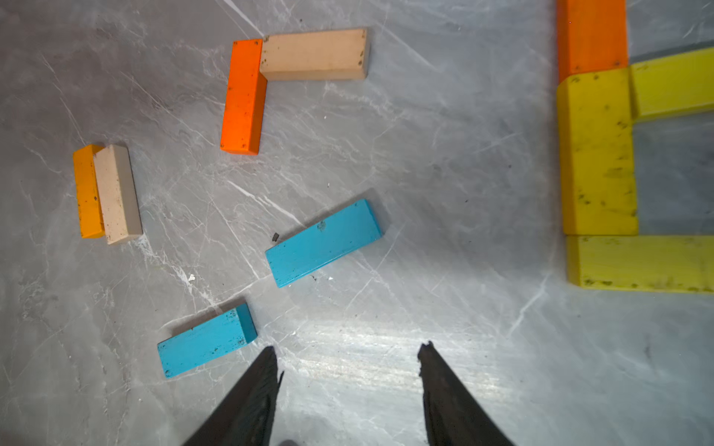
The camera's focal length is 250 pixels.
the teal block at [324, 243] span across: 0.029 metres
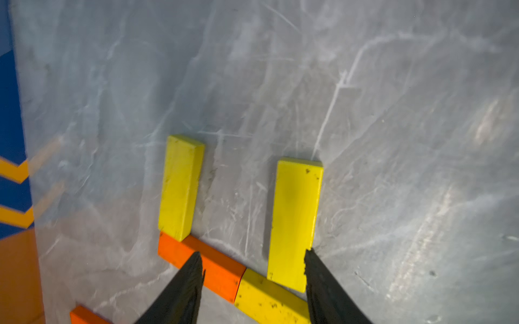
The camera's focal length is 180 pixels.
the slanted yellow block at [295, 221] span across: 0.029 metres
